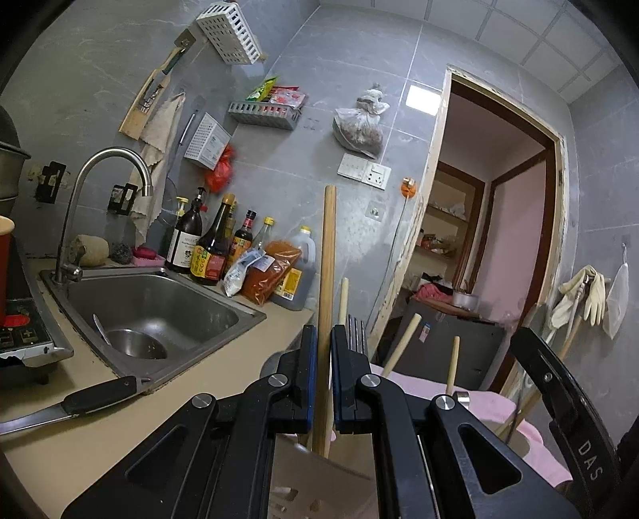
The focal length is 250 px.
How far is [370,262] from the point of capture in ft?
2.60

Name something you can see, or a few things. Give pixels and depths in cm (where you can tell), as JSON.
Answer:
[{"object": "tap", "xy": [115, 151]}, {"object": "black-handled knife", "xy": [88, 397]}, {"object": "upright wooden stick", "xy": [328, 255], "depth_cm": 14.5}, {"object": "white slotted holder", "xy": [314, 486]}, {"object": "fork", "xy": [357, 330]}, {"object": "steel sink", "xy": [159, 303], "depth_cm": 54.7}]

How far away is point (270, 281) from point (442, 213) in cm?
189.9

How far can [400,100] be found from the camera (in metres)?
0.76

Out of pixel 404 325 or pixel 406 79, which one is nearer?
pixel 406 79

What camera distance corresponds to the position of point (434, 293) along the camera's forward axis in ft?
5.83

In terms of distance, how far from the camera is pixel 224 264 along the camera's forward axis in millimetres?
676

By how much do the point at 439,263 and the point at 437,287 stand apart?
0.31 meters

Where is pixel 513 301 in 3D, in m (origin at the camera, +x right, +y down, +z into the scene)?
(1.155, 0.190, 1.124)

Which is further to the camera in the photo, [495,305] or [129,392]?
[495,305]

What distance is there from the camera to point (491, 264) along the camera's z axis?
153.3cm

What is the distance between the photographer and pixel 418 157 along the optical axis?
764 mm

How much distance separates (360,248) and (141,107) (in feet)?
2.55

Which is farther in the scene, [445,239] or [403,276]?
[445,239]

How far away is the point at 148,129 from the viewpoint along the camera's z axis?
44.0 centimetres

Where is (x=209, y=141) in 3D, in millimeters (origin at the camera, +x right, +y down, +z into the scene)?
(-348, -399, 634)

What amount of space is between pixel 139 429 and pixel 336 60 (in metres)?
1.25

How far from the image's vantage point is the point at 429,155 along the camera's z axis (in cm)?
76.4
